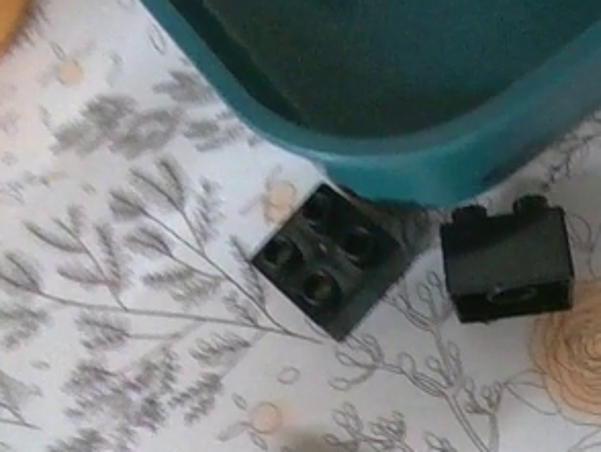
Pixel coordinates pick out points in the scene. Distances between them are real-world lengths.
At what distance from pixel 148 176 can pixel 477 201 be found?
11.0cm

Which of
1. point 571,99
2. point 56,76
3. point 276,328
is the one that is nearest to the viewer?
point 571,99

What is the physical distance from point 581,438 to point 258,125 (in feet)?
0.380

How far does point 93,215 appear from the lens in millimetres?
273

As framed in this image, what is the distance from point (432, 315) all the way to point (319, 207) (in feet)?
0.146

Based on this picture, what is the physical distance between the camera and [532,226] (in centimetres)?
19.6

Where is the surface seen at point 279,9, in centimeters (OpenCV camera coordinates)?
(-0.7, -7.3, 27.6)

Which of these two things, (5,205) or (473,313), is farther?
(5,205)

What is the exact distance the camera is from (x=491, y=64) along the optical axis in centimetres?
24.6

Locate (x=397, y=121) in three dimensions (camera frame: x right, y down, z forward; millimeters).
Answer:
(30, -32, 248)

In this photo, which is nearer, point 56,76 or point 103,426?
point 103,426

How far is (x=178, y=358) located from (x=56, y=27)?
5.50 inches

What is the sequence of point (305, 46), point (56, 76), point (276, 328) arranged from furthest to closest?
1. point (56, 76)
2. point (305, 46)
3. point (276, 328)

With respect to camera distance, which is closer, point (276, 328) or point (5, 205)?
point (276, 328)

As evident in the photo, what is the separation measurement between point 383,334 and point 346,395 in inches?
0.80

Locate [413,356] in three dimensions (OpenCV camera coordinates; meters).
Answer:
(0.032, 0.037, 0.224)

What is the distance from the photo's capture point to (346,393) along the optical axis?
0.226 m

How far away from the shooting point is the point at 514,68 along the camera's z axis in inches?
9.57

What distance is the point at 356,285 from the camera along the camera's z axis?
0.706 feet

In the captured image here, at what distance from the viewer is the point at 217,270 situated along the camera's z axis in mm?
252

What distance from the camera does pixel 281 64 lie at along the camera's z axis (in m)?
0.268

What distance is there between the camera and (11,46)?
0.311m

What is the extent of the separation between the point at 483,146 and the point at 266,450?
0.105 meters
